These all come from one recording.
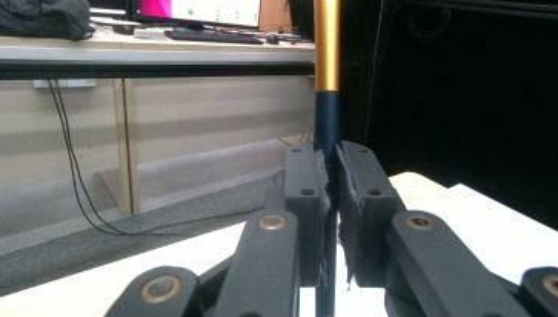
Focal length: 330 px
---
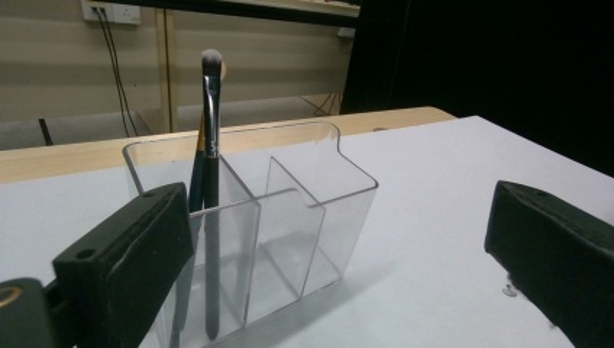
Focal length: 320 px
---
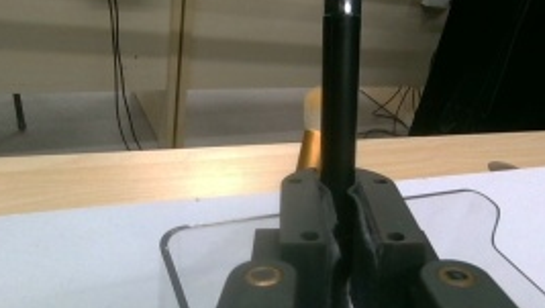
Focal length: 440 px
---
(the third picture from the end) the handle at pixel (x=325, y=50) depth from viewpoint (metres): 0.09
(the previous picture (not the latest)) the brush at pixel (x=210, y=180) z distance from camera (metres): 0.16
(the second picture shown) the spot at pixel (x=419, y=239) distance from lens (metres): 0.29
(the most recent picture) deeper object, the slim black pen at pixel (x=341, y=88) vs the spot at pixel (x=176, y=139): spot at pixel (x=176, y=139)
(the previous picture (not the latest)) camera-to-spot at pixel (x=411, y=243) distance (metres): 0.29
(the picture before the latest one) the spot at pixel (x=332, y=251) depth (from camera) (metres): 0.20
